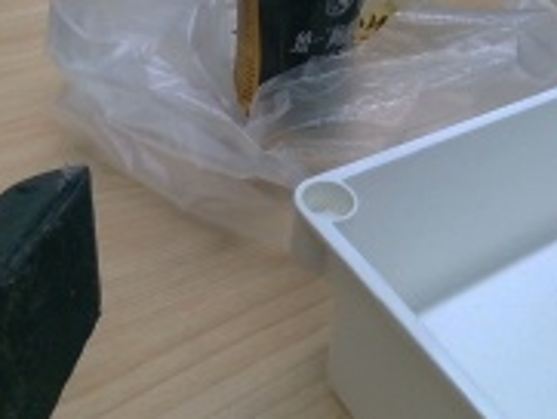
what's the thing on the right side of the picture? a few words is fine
a white plastic tray or box
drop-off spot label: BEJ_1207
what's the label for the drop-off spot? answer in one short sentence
the drop-off spot label is BEJ_1207.
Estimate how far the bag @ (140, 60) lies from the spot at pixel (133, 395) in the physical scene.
~0.119 m
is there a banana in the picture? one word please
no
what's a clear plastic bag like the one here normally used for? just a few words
holding or carrying things
